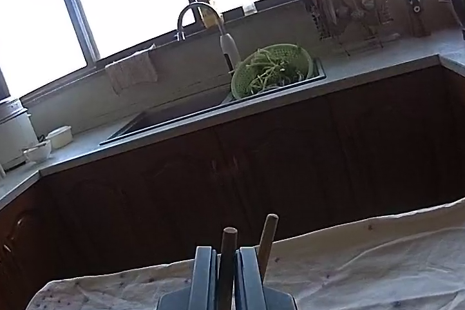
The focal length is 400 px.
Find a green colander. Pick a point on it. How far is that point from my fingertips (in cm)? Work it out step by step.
Where the fingertips would meet: at (223, 264), depth ≈ 12.9 cm
Green colander: at (274, 66), depth ≈ 136.7 cm
Forward = object depth - fingertip depth = 136.7 - 12.9 = 123.8 cm
Right of the fingertips ≈ 19.0 cm
Down from the fingertips ≈ -34.8 cm
Distance = √(forward² + right² + down²) = √(123.8² + 19.0² + (-34.8)²) = 130.0 cm
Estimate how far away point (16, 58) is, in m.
2.073
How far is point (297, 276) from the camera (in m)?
0.428
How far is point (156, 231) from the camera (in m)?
1.382
